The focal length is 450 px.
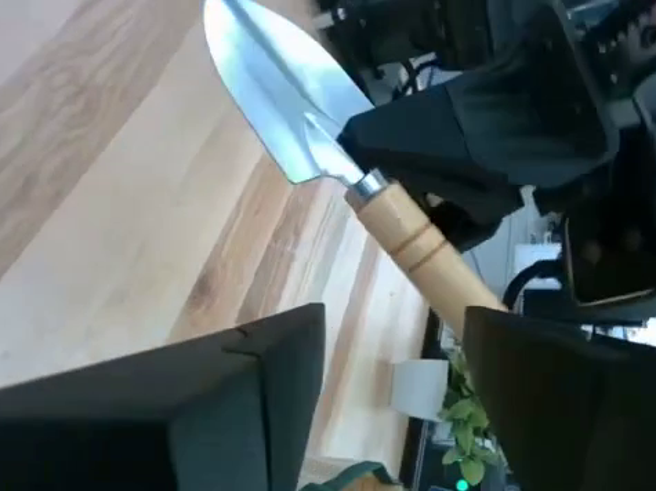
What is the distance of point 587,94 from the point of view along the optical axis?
0.432 feet

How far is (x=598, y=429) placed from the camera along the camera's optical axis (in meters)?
0.059

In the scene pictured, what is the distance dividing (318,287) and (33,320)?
23.0cm

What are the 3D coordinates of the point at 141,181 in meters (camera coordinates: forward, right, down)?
(0.246, -0.099, -0.034)

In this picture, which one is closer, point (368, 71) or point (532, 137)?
point (532, 137)

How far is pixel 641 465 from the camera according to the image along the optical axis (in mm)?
51

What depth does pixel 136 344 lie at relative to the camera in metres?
0.239

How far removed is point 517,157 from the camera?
142mm

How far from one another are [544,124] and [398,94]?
1.201 ft

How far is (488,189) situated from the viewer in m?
0.163

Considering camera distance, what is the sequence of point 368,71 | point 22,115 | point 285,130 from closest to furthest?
point 285,130
point 22,115
point 368,71

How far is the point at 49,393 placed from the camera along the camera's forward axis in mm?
44

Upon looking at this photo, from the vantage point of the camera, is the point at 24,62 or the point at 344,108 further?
the point at 24,62

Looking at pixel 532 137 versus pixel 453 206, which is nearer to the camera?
pixel 532 137

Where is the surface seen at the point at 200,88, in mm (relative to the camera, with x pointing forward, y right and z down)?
(284, -78, -97)

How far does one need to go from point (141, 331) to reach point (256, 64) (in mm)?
162

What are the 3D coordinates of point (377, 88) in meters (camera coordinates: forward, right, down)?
(0.456, 0.051, -0.160)

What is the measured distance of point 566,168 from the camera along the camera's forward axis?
143 mm

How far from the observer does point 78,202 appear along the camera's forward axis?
0.216 meters

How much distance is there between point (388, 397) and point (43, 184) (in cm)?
42.4

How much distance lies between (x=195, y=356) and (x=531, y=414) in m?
0.057

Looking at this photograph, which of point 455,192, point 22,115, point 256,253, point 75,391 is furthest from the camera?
point 256,253

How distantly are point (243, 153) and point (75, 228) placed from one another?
13.1cm
